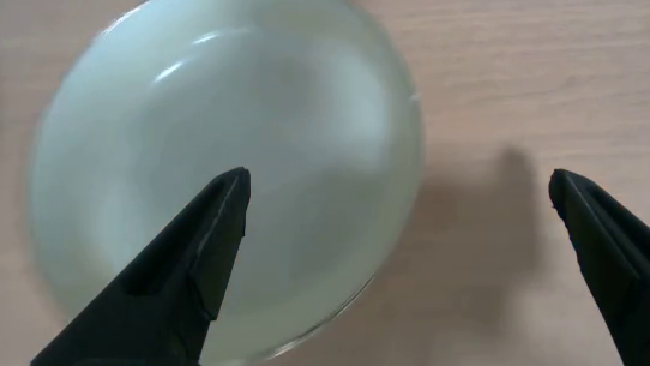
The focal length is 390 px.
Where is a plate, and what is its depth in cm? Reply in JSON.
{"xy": [244, 75], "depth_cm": 18.6}
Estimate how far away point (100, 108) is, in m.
0.180
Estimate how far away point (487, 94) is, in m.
0.183
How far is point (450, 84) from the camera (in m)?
0.187
